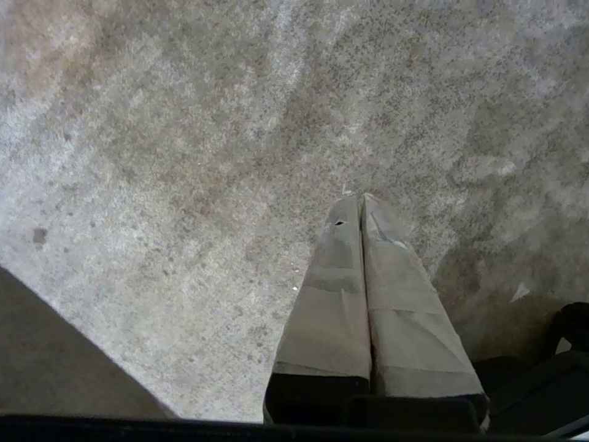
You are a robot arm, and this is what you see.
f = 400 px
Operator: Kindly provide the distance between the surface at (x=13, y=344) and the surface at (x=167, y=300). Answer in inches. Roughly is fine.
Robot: 9
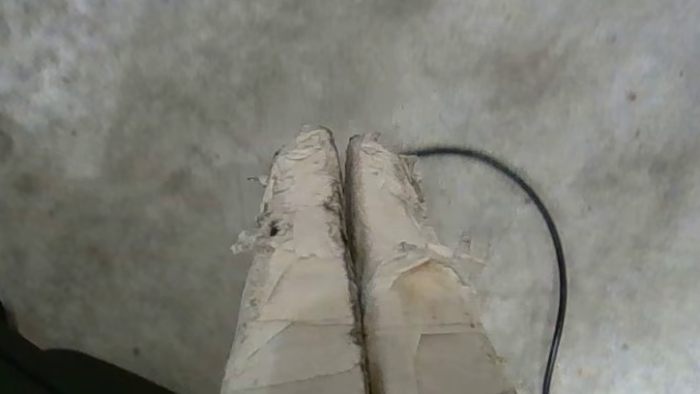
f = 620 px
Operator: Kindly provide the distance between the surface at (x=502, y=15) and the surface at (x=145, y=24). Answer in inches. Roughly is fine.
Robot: 11
